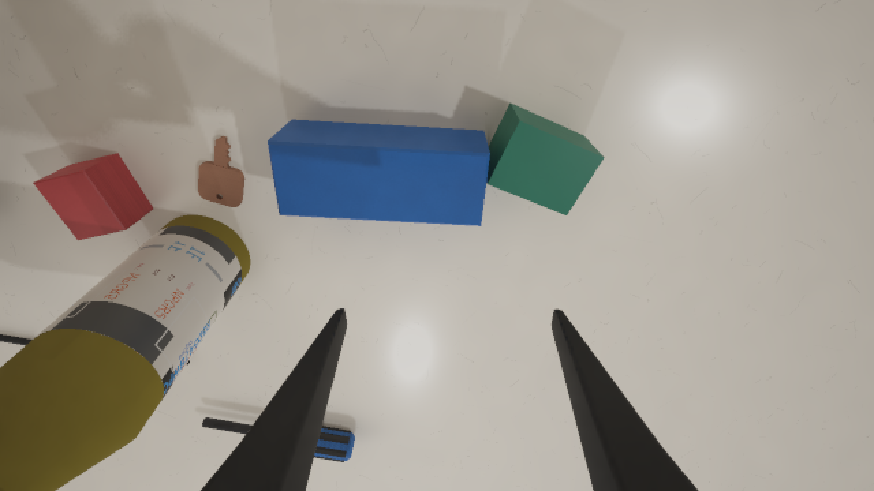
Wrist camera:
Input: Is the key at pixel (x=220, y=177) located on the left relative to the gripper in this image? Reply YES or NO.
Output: YES
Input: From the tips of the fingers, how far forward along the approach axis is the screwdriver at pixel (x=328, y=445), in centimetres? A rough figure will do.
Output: approximately 11 centimetres
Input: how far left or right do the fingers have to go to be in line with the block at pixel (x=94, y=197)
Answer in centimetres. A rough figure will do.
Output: 20 centimetres left
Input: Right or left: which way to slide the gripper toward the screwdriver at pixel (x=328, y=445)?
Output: left
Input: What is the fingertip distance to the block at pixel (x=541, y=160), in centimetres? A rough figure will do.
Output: approximately 11 centimetres
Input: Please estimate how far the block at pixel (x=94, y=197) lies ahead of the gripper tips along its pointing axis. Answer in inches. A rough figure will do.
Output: approximately 4 inches
